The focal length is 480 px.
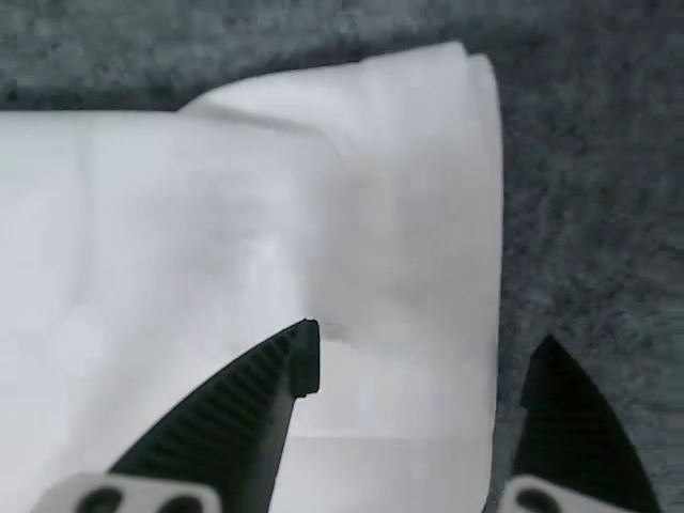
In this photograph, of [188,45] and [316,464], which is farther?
[316,464]

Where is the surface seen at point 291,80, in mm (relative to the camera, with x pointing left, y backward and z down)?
(14, -114, -41)

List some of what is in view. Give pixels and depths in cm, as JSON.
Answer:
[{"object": "white shirt", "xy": [215, 236], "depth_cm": 12.4}]

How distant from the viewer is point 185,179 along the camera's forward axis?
0.12m

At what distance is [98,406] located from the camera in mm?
141

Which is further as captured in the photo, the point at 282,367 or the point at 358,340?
the point at 358,340

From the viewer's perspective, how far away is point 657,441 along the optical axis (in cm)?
15.2

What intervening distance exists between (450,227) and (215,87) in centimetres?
6.6

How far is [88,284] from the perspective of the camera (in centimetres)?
12.9

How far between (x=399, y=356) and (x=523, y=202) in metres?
0.05

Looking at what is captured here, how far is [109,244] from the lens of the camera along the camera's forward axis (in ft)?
0.41

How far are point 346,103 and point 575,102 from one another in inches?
2.13

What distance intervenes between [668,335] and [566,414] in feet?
0.22

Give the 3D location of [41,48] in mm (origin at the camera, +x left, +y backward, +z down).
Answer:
(73, -112, -49)

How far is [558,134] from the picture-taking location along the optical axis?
11.7 centimetres

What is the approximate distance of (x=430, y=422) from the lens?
0.14 m

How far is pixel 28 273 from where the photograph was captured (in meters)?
0.13
